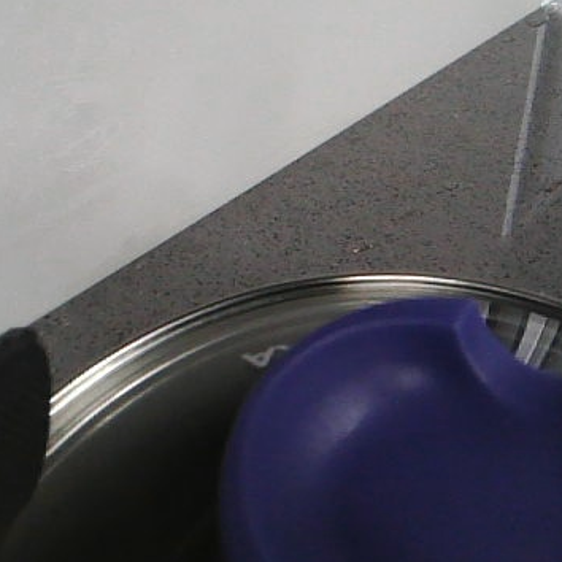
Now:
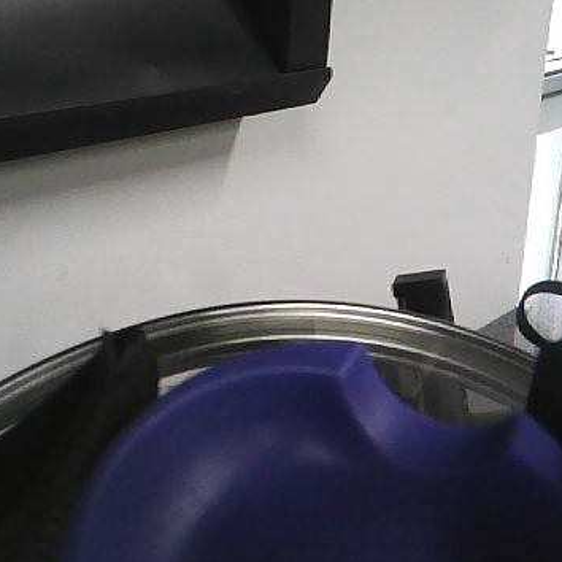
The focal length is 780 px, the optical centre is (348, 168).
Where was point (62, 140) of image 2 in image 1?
out of view
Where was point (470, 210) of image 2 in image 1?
out of view
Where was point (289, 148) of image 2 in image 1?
out of view
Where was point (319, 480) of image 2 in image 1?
moved
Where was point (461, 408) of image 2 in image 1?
moved
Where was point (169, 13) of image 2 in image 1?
out of view
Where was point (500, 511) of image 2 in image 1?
on the gripper
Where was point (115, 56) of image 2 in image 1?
out of view
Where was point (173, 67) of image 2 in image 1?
out of view
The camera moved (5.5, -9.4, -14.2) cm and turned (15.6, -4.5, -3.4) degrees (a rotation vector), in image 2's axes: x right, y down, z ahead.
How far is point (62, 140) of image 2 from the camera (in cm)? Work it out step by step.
Same point in image 1: out of view, so can't triangulate
Depth ≈ 35.1 cm
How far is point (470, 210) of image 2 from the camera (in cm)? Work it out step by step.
Same point in image 1: out of view, so can't triangulate
Depth ≈ 73.6 cm
